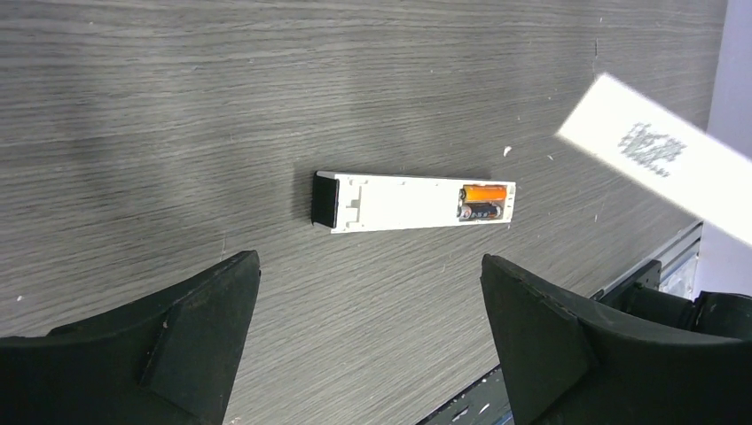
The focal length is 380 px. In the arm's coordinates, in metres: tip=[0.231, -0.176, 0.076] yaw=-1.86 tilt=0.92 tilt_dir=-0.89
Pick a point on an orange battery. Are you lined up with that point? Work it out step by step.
Orange battery: at (473, 194)
Where the gripper would land if it went straight down: (295, 232)
Gap right in the picture ≈ 0.111 m
Gap up in the picture ≈ 0.015 m
Picture right, in the arm's axes = (cos(yaw), sin(yaw)) = (cos(-1.86), sin(-1.86)) = (-0.285, -0.958)
Picture up, in the arm's axes = (-sin(yaw), cos(yaw)) = (0.958, -0.285)
Move = gap right · picture right + gap up · picture up = 0.111 · (-0.285, -0.958) + 0.015 · (0.958, -0.285) = (-0.017, -0.111) m
New position = tip + move = (0.231, -0.176) + (-0.017, -0.111) = (0.214, -0.287) m
Length of the move = √((-0.017)² + (-0.111)²) = 0.112 m
Lined up (within 0.02 m)? 0.112 ≥ 0.02, so no
